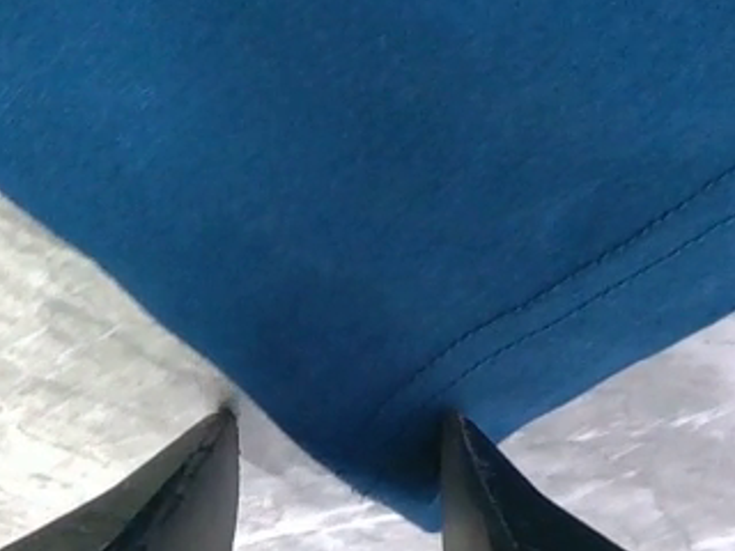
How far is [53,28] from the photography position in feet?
0.338

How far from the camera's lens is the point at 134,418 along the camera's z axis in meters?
0.147

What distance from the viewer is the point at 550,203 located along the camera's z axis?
0.125 m

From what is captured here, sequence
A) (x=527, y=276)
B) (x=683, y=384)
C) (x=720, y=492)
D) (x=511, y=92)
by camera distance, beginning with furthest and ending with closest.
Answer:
(x=720, y=492)
(x=683, y=384)
(x=527, y=276)
(x=511, y=92)

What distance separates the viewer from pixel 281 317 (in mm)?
136

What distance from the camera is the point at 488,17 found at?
0.107 m

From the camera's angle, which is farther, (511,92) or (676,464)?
(676,464)

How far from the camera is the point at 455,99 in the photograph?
11.4 centimetres

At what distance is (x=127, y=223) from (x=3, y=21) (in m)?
0.030

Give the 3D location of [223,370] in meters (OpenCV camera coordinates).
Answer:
(-0.023, 0.015, 0.142)

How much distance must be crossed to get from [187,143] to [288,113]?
1.3 centimetres

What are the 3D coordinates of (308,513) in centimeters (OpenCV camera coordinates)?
(-1.1, 4.5, 16.9)

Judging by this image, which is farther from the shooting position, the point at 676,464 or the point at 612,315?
the point at 676,464

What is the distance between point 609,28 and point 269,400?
3.05 inches

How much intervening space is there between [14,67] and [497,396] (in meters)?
0.089

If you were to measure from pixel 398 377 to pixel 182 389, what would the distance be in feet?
0.114

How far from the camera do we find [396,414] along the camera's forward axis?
0.498ft

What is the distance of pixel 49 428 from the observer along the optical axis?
0.481ft

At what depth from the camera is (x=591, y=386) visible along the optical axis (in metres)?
0.151

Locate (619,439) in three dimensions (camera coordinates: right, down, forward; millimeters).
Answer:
(46, 30, 163)

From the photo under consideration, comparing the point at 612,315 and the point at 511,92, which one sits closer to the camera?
the point at 511,92

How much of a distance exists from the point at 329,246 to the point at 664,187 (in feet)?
0.155

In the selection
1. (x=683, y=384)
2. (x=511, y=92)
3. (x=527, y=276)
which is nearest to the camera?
(x=511, y=92)
